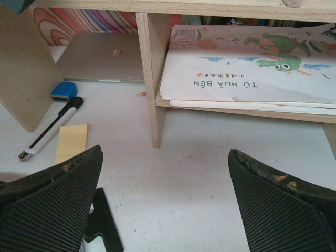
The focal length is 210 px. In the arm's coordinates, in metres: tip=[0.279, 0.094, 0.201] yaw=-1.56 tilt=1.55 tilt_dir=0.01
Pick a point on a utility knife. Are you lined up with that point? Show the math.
Utility knife: pixel (49, 128)
Where the gripper would land if lowered straight down: (169, 224)
Offset right in the image ≈ -0.229 m
Offset up in the image ≈ 0.165 m
Image right, in the arm's axes = (cos(yaw), sin(yaw)) = (cos(-1.56), sin(-1.56)) = (0.011, -1.000)
Image up, in the arm's axes = (-sin(yaw), cos(yaw)) = (1.000, 0.011)
Move = offset right × image right + offset up × image up = -0.229 × (0.011, -1.000) + 0.165 × (1.000, 0.011) = (0.162, 0.231) m
Target = tip + move = (0.279, 0.094) + (0.162, 0.231) = (0.441, 0.325) m
Distance to move = √(0.162² + 0.231²) = 0.282 m
Lined up (within 0.02 m)? 0.282 ≥ 0.02, so no
